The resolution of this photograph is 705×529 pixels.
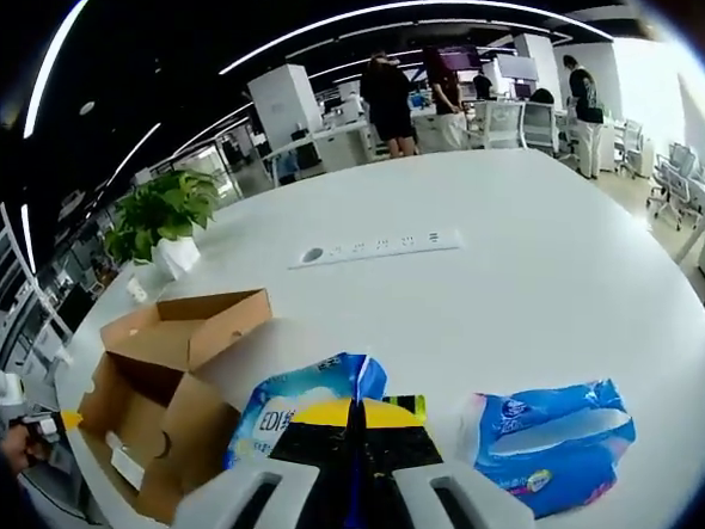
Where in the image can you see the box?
[161,373]

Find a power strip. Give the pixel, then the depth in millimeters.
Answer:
[376,247], 438 millimeters

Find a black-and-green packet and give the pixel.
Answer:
(409, 405)

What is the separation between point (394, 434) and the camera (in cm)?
7.3

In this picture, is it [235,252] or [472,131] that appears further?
[472,131]

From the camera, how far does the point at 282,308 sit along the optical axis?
14.87 inches

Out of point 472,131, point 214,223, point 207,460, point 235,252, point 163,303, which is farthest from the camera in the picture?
point 472,131

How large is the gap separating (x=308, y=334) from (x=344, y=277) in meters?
0.114

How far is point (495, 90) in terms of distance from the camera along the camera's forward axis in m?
2.588

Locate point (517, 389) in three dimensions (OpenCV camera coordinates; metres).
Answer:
(0.155, 0.115, 0.177)

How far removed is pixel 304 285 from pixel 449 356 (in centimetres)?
25.8

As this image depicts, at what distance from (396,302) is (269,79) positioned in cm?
597.0

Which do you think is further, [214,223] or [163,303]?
[214,223]

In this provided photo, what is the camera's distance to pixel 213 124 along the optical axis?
16.129 feet

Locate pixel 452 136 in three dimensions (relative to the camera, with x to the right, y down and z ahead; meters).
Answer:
(1.058, -1.393, 2.323)

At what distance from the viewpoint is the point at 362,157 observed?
10.488ft

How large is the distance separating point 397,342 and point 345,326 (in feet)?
0.237

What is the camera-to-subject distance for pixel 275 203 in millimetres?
881

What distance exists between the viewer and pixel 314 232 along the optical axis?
1.853 feet

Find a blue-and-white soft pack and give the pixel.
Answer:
[299,400]

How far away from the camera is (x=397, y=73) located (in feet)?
6.638
